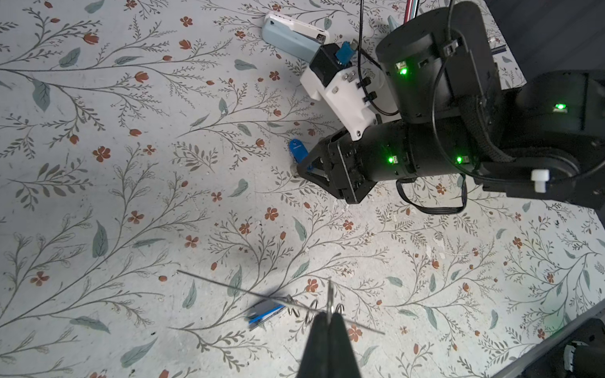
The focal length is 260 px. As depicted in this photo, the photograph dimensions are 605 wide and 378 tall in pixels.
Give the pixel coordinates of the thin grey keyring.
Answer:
(289, 303)

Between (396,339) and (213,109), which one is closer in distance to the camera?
(396,339)

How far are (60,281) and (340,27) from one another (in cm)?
50.4

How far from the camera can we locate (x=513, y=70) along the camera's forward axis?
0.56 metres

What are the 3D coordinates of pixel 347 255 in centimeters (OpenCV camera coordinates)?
(6.1, 8.1, 34.8)

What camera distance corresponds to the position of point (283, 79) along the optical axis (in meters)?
0.40

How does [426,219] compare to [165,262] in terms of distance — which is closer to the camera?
[165,262]

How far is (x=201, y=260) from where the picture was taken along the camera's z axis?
30.8 centimetres

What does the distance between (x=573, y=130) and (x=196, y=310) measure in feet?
1.16

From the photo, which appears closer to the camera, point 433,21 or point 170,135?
point 433,21

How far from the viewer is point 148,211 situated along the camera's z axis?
0.31 m

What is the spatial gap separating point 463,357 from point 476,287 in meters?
0.09

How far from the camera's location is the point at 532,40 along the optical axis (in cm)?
58.4

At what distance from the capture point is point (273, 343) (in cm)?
30.0

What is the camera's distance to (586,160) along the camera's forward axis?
0.487ft

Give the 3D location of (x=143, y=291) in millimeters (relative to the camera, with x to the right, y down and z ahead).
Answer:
(-159, 96, 288)

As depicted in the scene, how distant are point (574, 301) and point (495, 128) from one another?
454mm

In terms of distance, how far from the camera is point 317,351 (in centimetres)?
7.6
